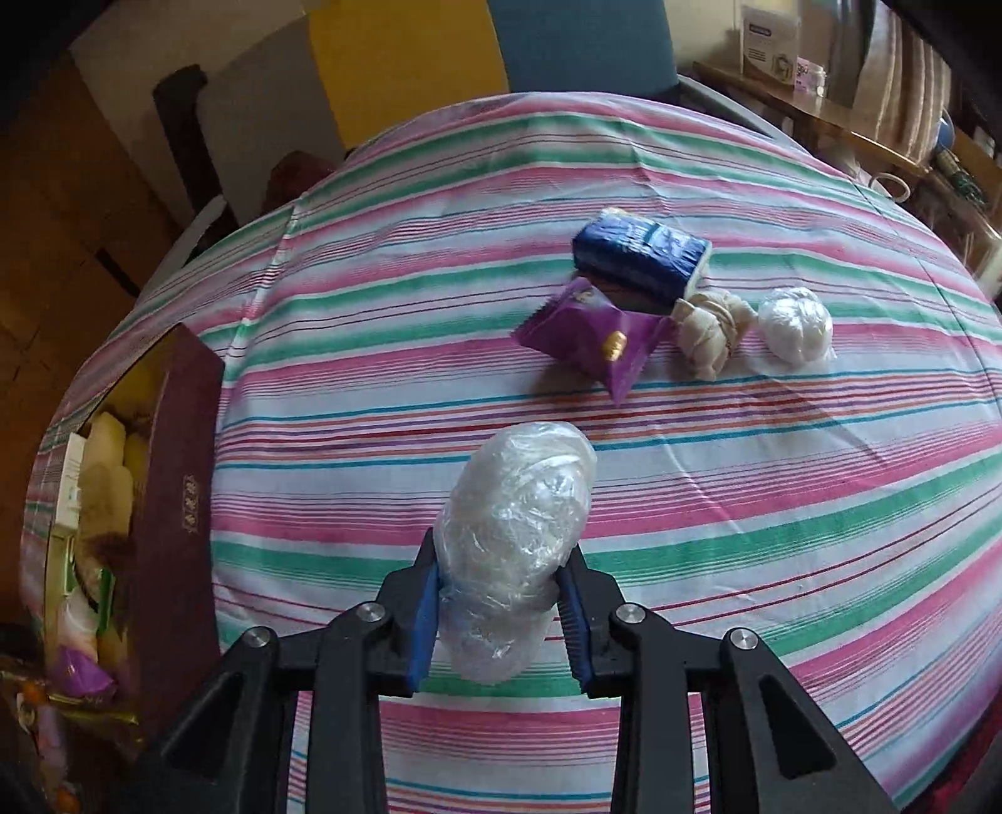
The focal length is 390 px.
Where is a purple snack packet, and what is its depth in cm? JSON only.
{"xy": [592, 332], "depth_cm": 16.2}
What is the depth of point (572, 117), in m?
0.26
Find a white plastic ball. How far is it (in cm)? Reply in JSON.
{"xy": [795, 324], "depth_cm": 13.9}
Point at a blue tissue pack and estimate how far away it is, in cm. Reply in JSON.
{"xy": [640, 253], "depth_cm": 18.6}
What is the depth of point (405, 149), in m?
0.29
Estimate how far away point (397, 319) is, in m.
0.23
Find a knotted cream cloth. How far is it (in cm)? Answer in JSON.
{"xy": [709, 330], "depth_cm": 15.8}
